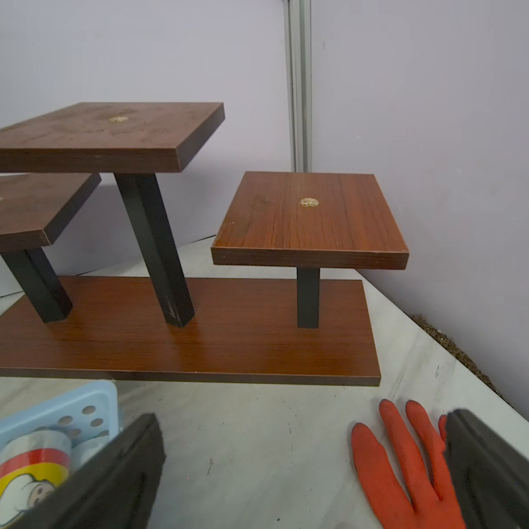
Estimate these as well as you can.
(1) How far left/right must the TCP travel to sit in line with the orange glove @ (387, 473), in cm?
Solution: 6.9cm to the right
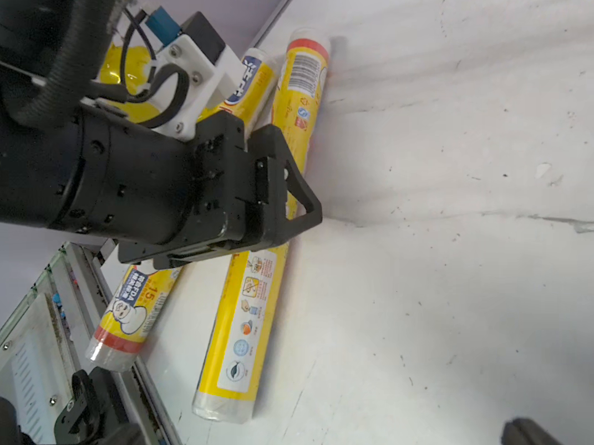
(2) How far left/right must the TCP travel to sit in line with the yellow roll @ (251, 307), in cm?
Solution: 5.0cm to the left
